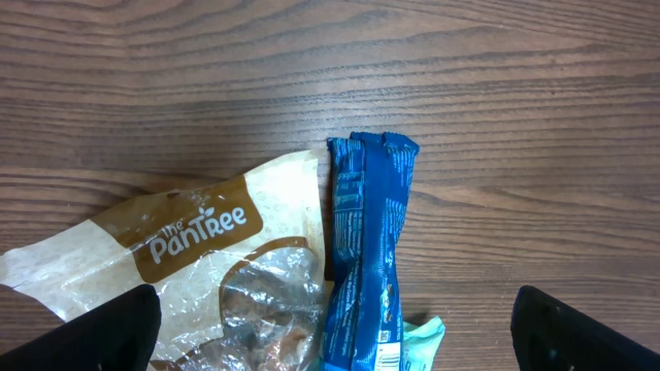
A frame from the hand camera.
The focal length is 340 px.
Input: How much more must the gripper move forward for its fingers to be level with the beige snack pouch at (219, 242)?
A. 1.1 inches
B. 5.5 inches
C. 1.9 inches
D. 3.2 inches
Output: D
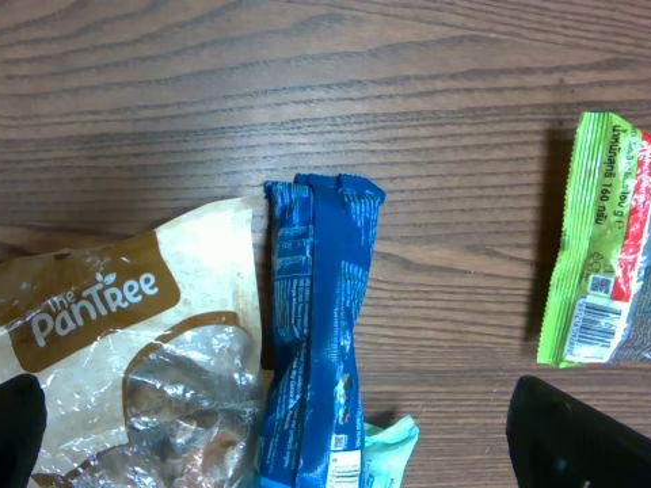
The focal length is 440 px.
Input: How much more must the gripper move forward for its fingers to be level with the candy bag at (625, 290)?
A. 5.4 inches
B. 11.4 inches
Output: A
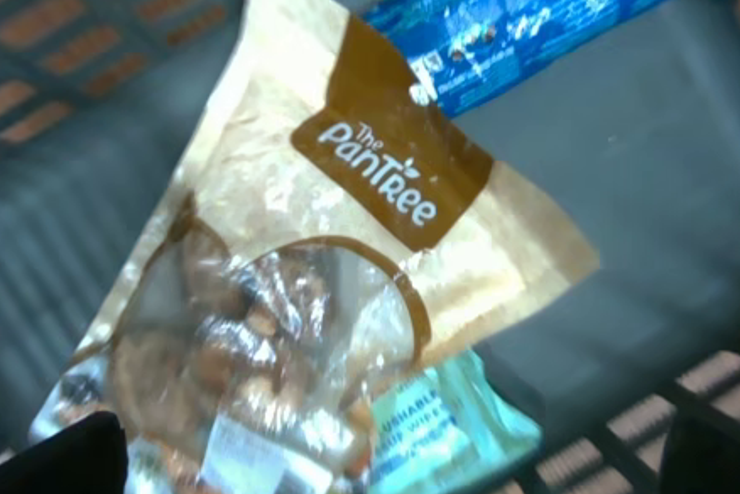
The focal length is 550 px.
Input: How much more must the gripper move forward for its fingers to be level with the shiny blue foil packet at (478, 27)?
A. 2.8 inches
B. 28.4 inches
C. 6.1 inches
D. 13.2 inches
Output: C
